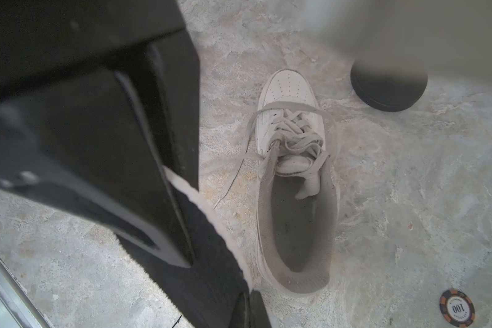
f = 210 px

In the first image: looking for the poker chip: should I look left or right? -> Right
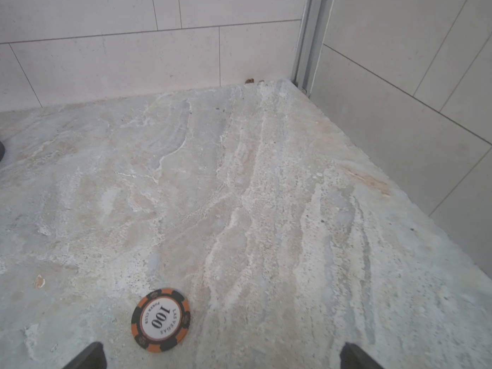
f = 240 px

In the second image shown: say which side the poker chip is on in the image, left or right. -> Left
